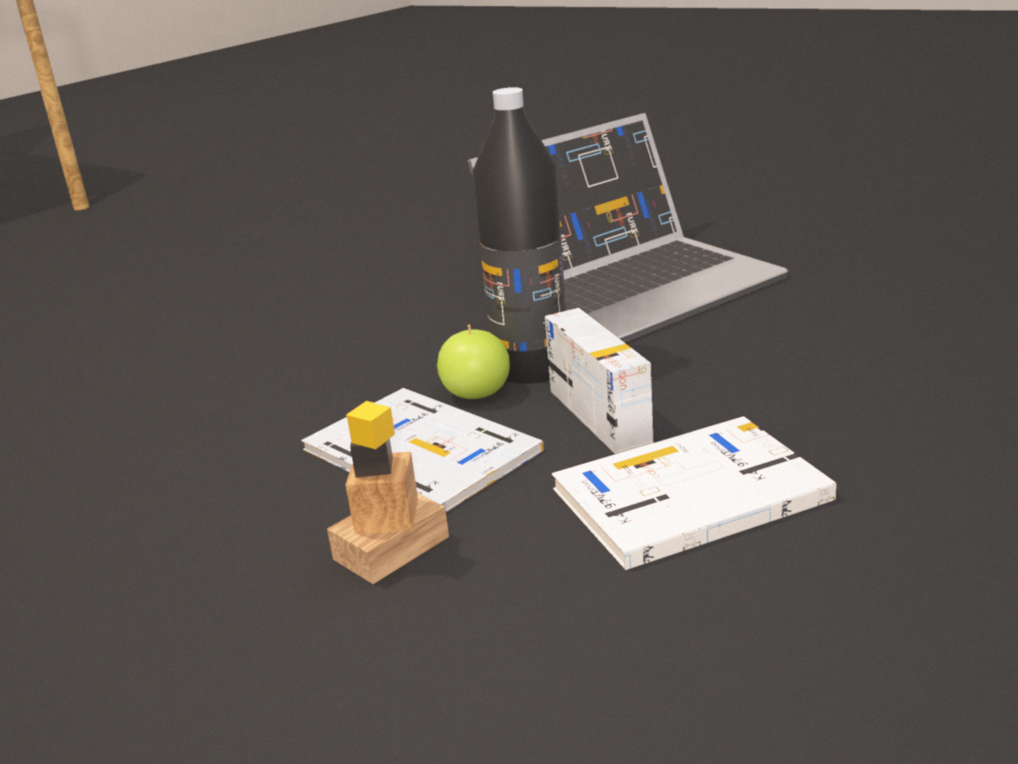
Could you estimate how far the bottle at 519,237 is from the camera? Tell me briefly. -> About 110.2 cm.
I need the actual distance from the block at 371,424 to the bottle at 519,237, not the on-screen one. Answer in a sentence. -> It's about 34.2 cm.
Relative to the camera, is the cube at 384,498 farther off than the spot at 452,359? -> No
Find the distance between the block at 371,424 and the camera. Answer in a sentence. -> I'd say 84.0 cm.
